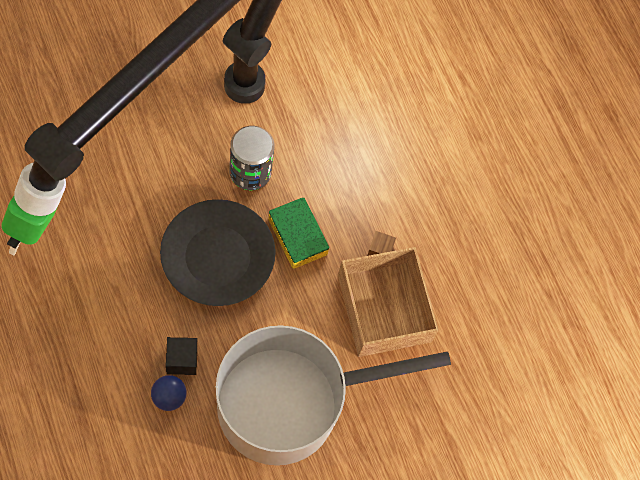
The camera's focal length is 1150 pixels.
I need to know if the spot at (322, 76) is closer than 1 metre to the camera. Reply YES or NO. NO
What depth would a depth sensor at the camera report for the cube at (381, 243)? ~1.96 metres
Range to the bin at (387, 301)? ~1.96 metres
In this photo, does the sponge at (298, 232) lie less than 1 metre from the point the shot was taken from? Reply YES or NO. NO
